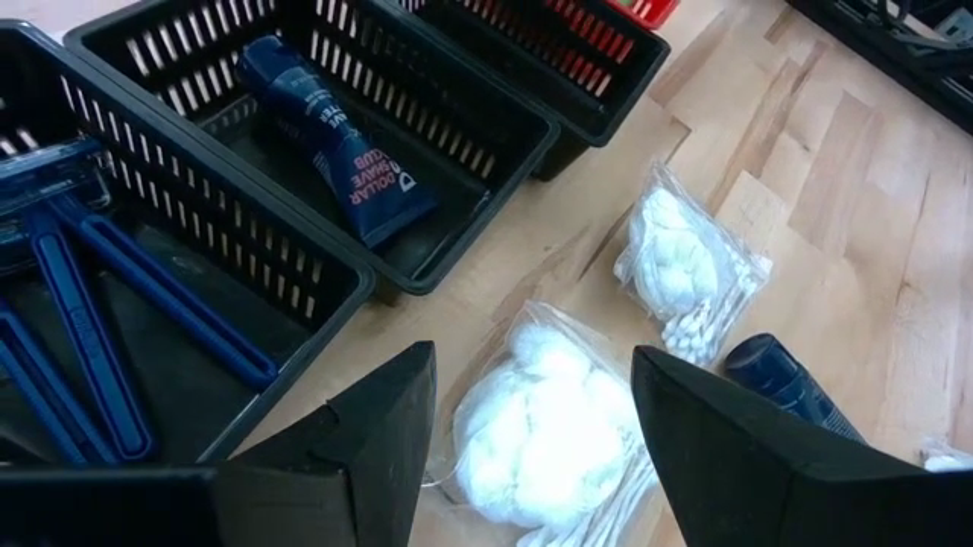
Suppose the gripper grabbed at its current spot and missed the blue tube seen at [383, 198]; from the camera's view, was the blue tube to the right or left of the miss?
Left.
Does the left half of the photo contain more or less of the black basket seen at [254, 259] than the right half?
More.
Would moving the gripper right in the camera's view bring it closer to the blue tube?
No.
